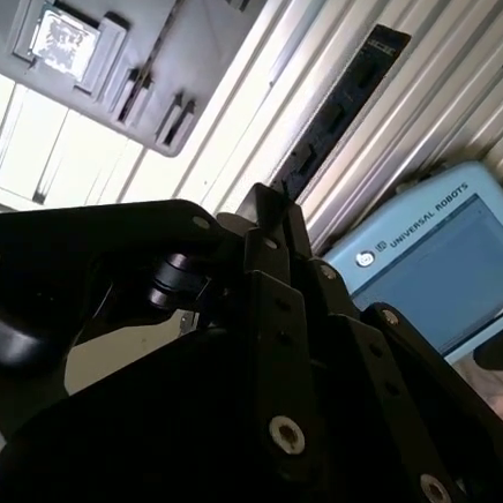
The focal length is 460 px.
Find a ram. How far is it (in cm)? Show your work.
Position in the image: (345, 96)
Edge pixels: (283, 189), (394, 30)
Span in the image = √((394 − 283)² + (189 − 30)²) = 194 px
Actual span ≈ 5.7 cm
Distance = focal length × actual span / span in the image = 460 × 5.7 / 194 = 13.5 cm
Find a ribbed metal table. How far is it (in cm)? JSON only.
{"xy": [486, 60], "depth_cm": 35.7}
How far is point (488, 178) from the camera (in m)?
0.377
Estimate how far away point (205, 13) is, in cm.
31.2
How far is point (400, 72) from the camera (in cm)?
35.4
